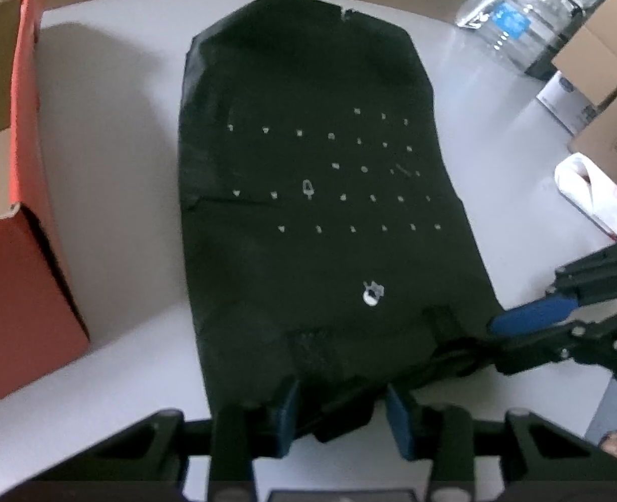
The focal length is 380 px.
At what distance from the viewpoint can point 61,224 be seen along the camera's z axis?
7.30 inches

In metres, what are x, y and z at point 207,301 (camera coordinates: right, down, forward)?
(-0.052, 0.025, 0.185)

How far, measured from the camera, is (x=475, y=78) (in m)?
0.554

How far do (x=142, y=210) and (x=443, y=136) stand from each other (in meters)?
0.310

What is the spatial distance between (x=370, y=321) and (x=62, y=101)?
11.41 inches

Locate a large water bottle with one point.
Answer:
(520,11)

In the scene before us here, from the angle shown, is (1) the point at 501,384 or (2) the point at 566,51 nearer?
(1) the point at 501,384

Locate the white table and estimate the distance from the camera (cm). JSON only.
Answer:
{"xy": [103, 307], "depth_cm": 16.9}

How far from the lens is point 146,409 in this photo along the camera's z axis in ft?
0.489

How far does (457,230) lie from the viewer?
0.272m

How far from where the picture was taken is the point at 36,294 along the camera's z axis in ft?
0.313

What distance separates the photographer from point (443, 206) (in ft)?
0.910

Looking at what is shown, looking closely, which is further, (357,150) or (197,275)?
(357,150)

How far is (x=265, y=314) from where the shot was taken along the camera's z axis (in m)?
0.187

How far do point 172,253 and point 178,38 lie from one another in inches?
10.44

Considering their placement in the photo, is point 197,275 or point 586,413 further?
point 586,413

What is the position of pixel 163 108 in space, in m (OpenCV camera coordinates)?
(-0.114, -0.112, 0.261)

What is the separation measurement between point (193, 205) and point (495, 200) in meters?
0.285

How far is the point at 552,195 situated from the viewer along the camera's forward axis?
1.355 feet
